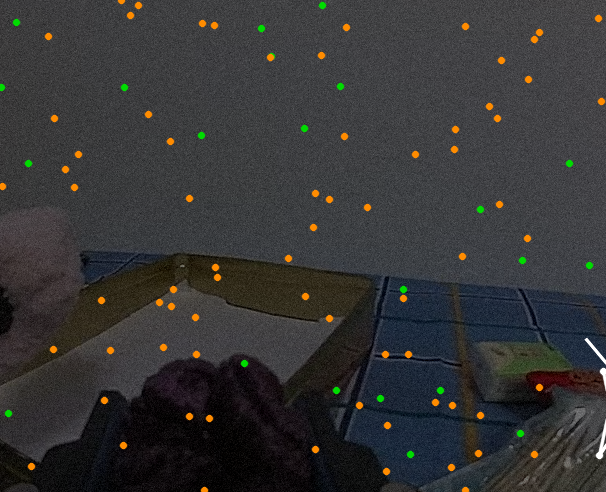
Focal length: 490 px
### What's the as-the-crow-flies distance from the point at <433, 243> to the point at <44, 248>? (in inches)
Approximately 14.9 inches.

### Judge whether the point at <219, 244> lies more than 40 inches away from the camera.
No.

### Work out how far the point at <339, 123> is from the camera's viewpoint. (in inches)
The depth is 18.1 inches.

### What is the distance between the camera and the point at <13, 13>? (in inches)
20.3 inches or so.

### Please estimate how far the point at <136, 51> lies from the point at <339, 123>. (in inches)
Best guess: 9.7 inches.

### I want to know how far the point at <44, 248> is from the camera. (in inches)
Maybe 6.3 inches.

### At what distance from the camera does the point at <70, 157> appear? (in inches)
21.6 inches, roughly.

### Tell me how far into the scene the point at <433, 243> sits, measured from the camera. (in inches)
18.2 inches.

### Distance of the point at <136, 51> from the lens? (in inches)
I'd estimate 19.4 inches.

